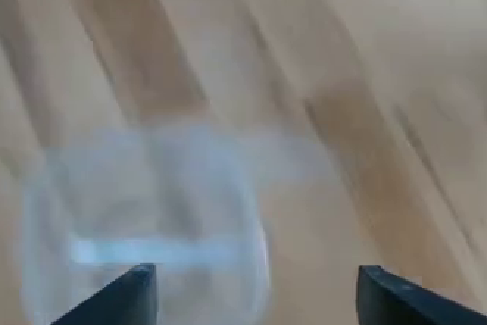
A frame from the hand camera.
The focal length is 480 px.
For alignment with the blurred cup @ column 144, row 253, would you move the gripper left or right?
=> left
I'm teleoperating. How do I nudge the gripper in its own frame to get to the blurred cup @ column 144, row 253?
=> 44 mm left; 47 mm down; 108 mm forward
